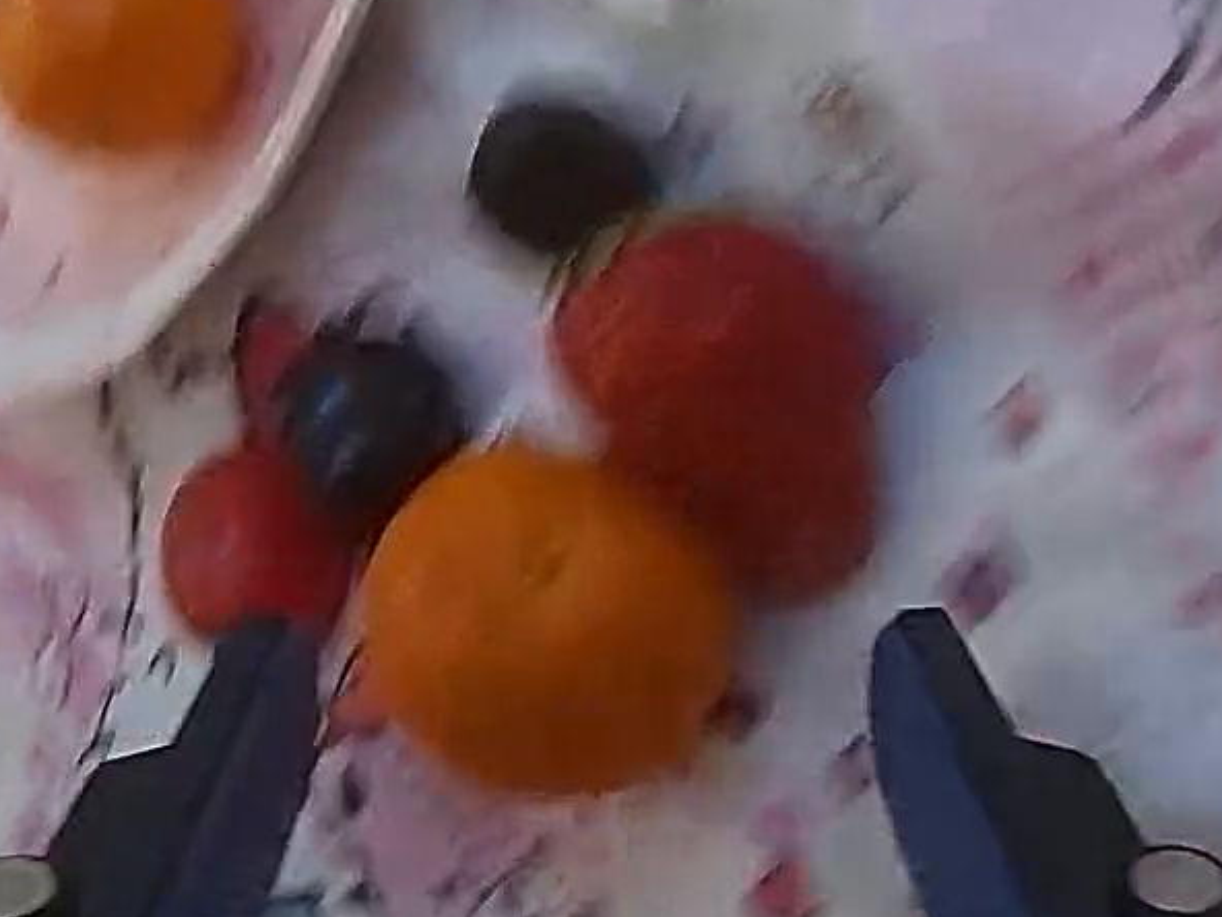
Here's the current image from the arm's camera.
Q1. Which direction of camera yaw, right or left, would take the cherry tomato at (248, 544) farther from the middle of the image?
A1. right

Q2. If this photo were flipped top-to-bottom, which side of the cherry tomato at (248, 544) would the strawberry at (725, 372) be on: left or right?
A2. right

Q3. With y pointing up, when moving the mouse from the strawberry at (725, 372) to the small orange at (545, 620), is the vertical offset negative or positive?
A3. negative

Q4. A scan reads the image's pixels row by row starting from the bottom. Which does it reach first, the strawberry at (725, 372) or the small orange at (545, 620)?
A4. the small orange

